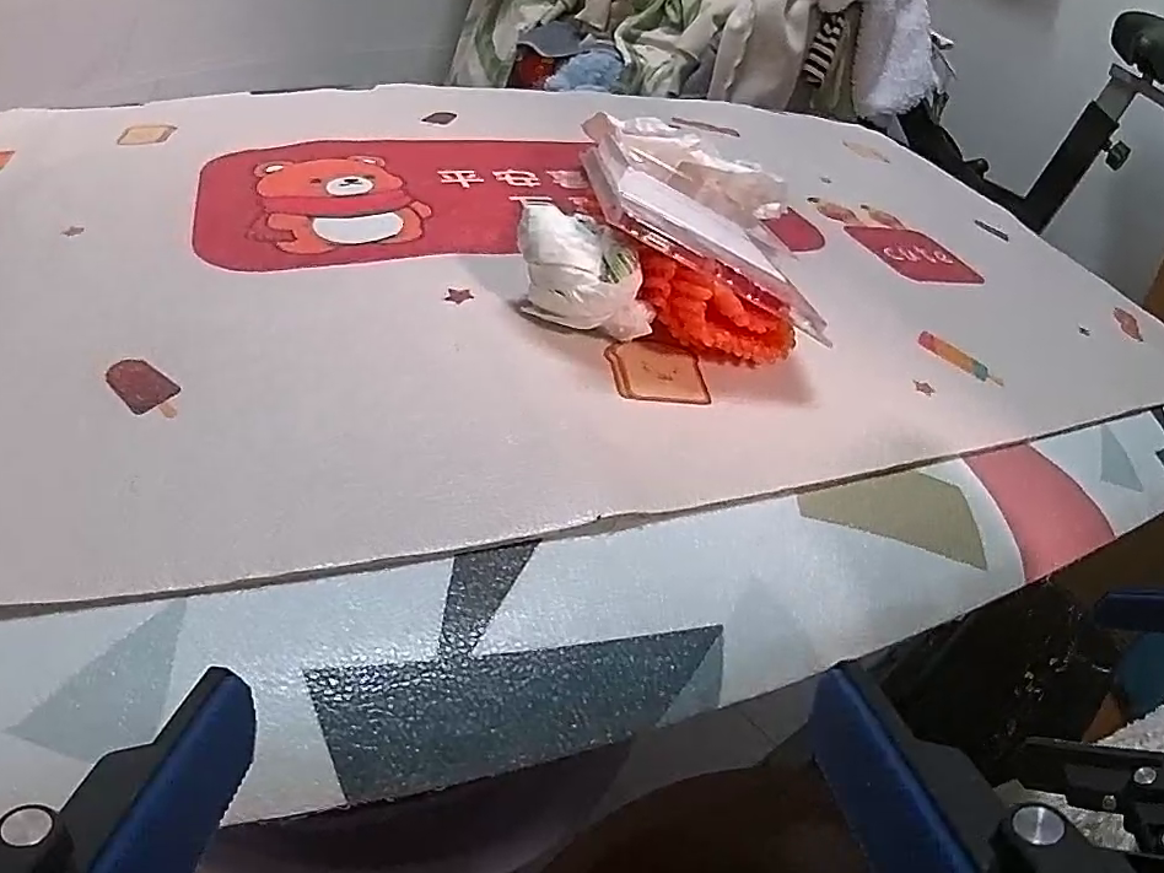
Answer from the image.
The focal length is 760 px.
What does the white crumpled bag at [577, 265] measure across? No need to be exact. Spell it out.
five centimetres
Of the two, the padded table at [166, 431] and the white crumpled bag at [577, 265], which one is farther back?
the white crumpled bag
